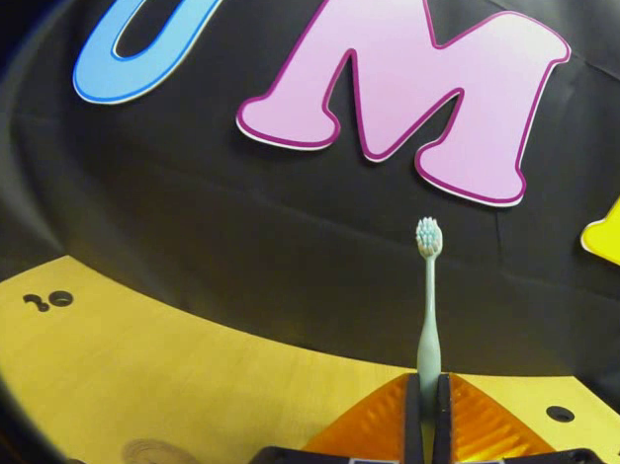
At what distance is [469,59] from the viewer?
0.990 feet

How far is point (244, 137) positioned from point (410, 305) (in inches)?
13.12

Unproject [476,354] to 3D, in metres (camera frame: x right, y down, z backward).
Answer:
(0.247, 0.226, -0.415)

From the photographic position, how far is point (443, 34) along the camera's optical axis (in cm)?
29.8

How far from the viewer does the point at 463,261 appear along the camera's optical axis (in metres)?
0.375

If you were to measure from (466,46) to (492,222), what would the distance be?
0.267 metres

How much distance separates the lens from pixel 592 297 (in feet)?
1.139

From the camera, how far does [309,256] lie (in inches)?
16.09

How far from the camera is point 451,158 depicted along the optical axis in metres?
0.340

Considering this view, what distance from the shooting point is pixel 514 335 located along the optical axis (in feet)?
1.279

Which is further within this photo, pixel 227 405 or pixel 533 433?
pixel 227 405

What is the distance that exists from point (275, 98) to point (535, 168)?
13.52 inches

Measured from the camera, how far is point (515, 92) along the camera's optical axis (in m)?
0.301

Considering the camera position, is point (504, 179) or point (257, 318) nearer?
point (504, 179)

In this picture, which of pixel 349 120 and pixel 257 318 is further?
pixel 257 318

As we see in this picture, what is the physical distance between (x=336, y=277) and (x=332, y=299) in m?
0.039

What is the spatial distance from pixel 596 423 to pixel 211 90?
81.5cm

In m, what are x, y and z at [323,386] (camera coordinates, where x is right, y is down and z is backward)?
(0.002, 0.235, -0.389)

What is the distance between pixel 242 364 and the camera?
0.404 meters

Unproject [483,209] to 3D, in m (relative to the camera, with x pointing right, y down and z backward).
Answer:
(0.214, -0.034, -0.352)

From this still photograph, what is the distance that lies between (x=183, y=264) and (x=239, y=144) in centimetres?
20.9
